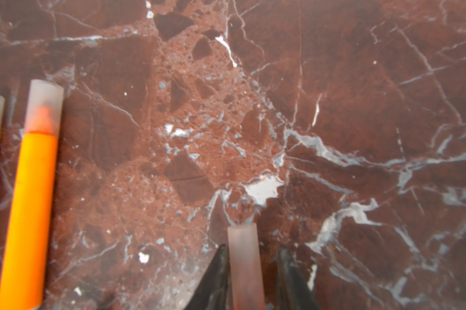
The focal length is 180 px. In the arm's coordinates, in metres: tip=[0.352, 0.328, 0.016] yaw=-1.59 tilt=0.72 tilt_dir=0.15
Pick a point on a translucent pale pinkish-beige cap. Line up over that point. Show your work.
Translucent pale pinkish-beige cap: at (45, 94)
Spot straight below the gripper: (247, 253)
Error right in the picture: about -0.136 m
Error up in the picture: about 0.090 m
Picture right, in the arm's axes = (cos(yaw), sin(yaw)) = (cos(-1.59), sin(-1.59)) = (-0.019, -1.000)
Picture up, in the arm's axes = (-sin(yaw), cos(yaw)) = (1.000, -0.019)
Move = error right * picture right + error up * picture up = -0.136 * (-0.019, -1.000) + 0.090 * (1.000, -0.019) = (0.093, 0.134) m
Goal = tip + move = (0.352, 0.328) + (0.093, 0.134) = (0.445, 0.462) m
Length of the move = sqrt(0.093^2 + 0.134^2) = 0.163 m
Already lined up (within 0.02 m)? 0.163 >= 0.02, so no
